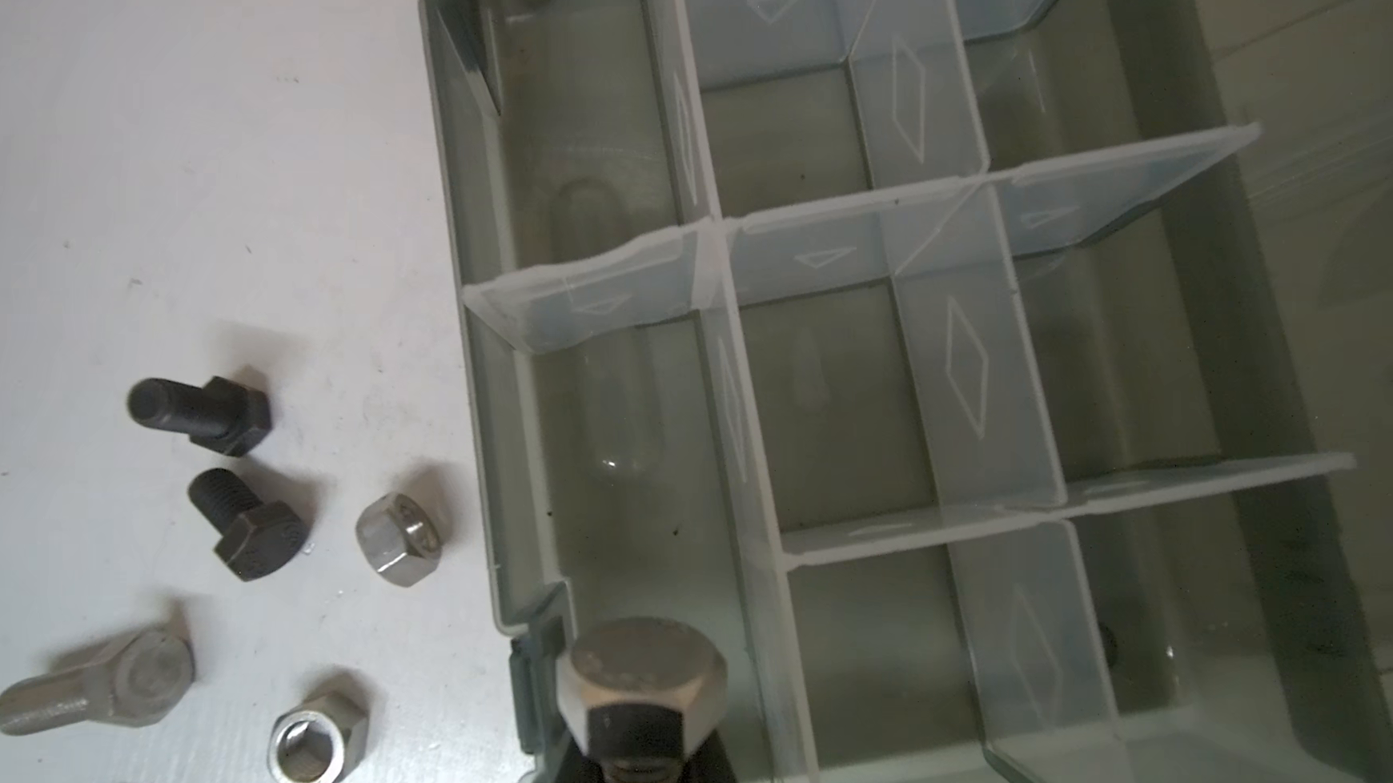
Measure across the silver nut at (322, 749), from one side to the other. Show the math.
Actual span ≈ 2.4 cm
Opposite edges: (297, 708), (341, 778)
Span in pixels = √((341 − 297)² + (778 − 708)²) = 83 px
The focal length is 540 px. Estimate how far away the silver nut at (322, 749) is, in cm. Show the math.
Distance from the camera = focal length × actual span ÷ span in pixels = 540 × 2.4 ÷ 83 = 15.6 cm
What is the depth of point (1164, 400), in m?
0.160
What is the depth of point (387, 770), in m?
0.171
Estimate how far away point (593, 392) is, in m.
0.177
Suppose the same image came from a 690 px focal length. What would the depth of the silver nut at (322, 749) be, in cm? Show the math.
Distance from the camera = focal length × actual span ÷ span in pixels = 690 × 2.4 ÷ 83 = 20.0 cm
